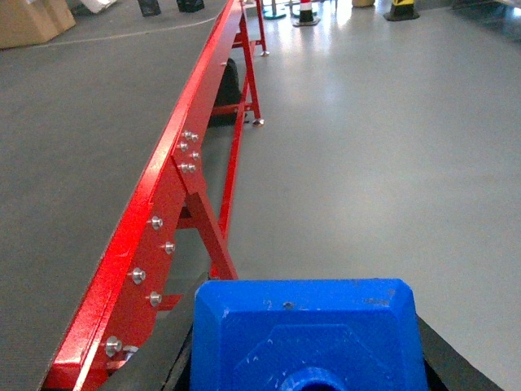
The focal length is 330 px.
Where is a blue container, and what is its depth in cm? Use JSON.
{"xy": [331, 334], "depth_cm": 6.2}
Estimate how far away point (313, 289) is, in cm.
6.8
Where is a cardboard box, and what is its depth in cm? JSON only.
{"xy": [29, 22], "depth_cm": 127.5}
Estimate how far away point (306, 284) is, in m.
0.070
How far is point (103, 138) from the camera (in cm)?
64.7
